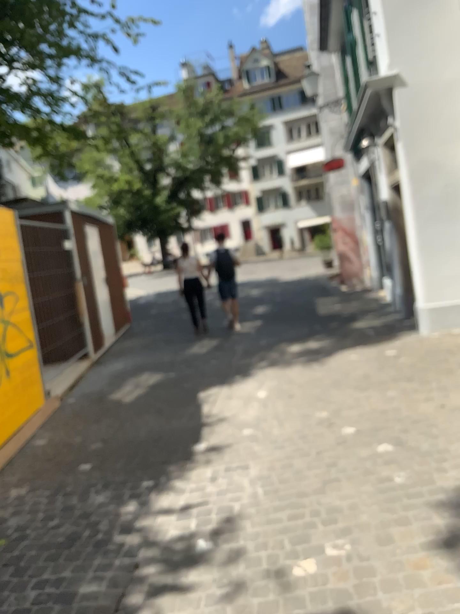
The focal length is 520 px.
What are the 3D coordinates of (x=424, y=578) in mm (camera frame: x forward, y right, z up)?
(2016, 753, -1062)

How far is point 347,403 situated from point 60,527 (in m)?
2.32

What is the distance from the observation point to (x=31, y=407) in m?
4.96

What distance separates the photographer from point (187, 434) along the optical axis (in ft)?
14.1

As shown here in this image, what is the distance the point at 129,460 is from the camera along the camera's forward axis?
3898mm

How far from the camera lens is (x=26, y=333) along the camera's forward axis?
4992 mm

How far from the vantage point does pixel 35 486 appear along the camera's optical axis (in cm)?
362

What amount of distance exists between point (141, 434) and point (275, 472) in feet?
5.28

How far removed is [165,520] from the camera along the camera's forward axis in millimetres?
2924

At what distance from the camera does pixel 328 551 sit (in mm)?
2309

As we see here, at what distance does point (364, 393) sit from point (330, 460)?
1.24 m

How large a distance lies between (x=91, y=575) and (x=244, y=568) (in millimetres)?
785

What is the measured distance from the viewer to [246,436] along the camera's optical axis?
3.99 metres

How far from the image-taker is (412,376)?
4488mm

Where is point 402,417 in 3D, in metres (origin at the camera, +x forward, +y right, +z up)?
(3.63, 1.21, -0.79)

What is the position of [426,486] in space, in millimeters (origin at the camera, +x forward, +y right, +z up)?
(2656, 1004, -932)
